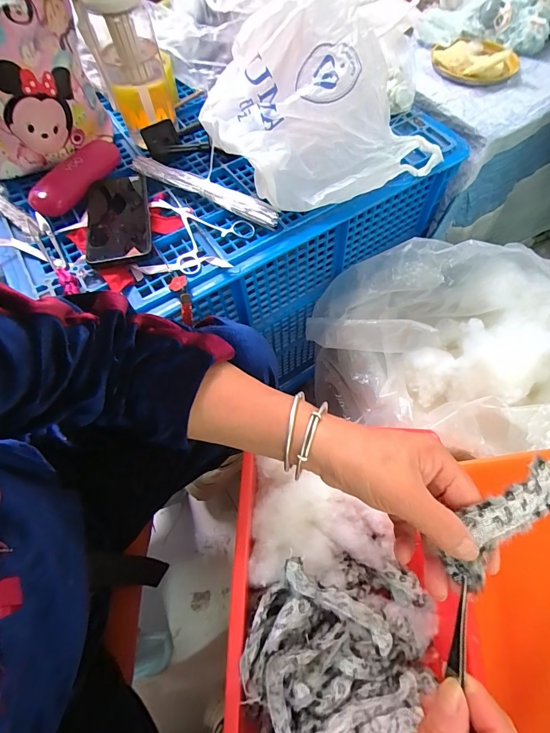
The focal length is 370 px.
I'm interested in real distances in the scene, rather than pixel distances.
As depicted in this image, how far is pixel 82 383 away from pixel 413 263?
435 mm

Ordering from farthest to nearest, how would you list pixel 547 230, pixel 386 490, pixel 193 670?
pixel 547 230
pixel 193 670
pixel 386 490

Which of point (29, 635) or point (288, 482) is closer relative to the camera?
point (29, 635)

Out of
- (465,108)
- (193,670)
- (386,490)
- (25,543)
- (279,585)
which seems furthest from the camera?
(193,670)

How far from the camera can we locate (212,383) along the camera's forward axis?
0.320 m

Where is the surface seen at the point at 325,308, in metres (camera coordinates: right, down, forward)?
(0.082, -0.096, 0.583)

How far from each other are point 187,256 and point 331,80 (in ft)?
0.869

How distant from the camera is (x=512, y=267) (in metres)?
0.531

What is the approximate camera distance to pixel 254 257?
1.504 ft

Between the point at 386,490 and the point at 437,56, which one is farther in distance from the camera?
the point at 437,56

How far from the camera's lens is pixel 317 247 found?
519 mm

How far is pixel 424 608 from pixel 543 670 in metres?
0.111

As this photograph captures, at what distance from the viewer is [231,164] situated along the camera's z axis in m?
0.545

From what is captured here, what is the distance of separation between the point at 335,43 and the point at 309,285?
0.307 m

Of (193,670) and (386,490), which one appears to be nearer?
(386,490)

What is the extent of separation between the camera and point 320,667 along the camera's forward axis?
388 millimetres

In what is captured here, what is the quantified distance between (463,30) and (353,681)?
3.308 ft

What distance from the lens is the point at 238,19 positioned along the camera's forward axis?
0.472m

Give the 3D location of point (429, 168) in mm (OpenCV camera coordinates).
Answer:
(225, -288, 505)

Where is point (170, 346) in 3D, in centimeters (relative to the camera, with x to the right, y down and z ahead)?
(-9.7, -2.0, 34.1)

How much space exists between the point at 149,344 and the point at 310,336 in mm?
310

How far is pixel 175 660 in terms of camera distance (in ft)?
2.397

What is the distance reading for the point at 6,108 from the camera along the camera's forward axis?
43.1 cm
